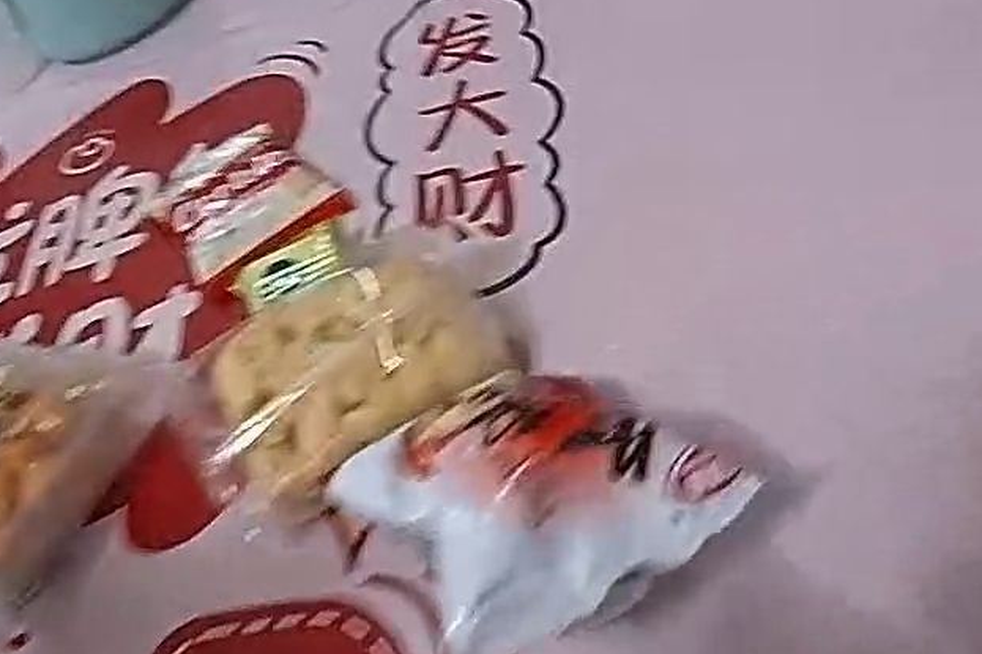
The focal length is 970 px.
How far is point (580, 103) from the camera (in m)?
0.388
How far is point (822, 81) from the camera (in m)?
0.364
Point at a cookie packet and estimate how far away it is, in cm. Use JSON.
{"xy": [541, 495], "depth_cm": 22.1}
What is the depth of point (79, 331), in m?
0.385
